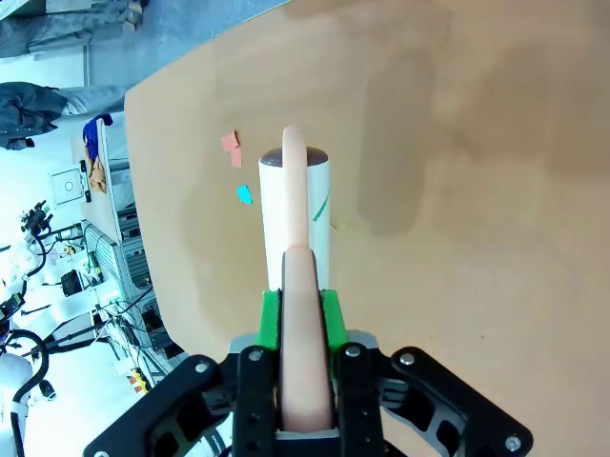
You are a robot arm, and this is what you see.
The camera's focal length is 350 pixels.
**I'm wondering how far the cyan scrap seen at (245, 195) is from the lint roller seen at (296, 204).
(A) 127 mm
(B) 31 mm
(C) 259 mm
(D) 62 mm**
(C) 259 mm

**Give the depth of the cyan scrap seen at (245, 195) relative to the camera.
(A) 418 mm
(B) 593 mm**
(A) 418 mm

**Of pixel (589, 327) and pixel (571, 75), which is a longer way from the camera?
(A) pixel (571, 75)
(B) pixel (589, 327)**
(B) pixel (589, 327)

